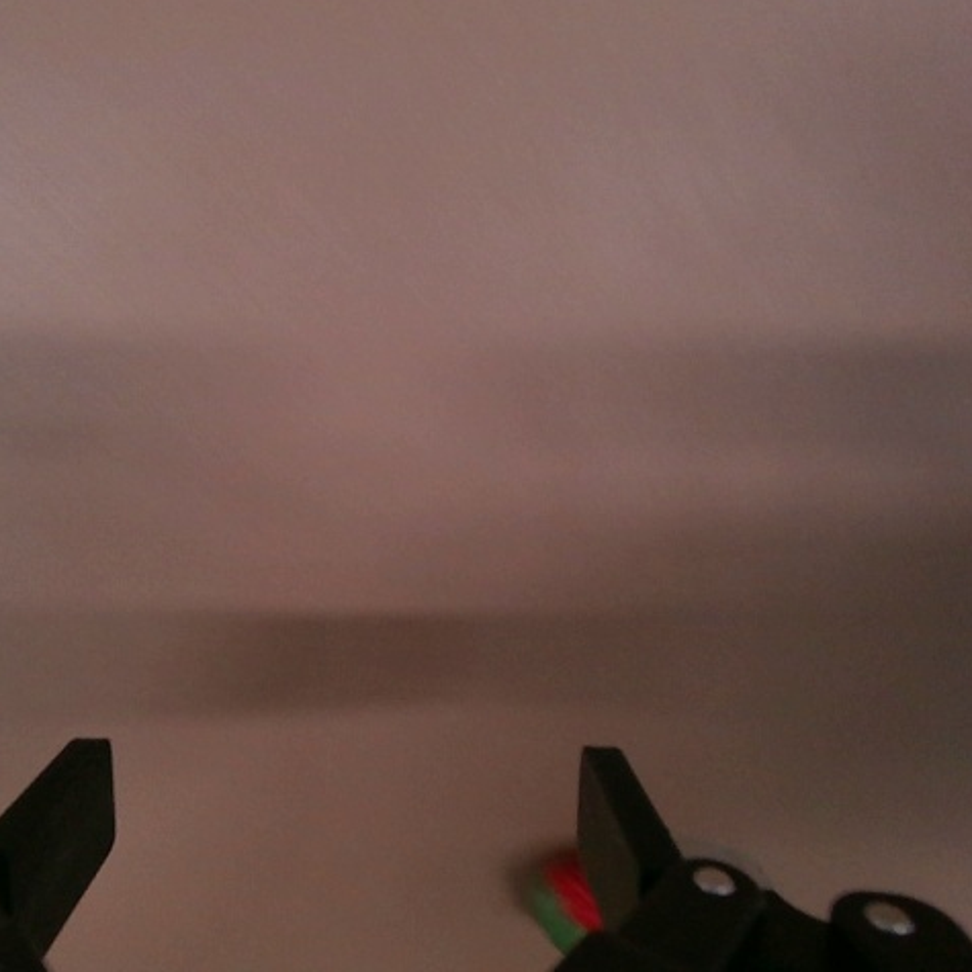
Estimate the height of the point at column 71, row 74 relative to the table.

0.000 metres

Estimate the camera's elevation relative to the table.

0.220 metres

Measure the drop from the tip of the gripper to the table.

0.075 metres

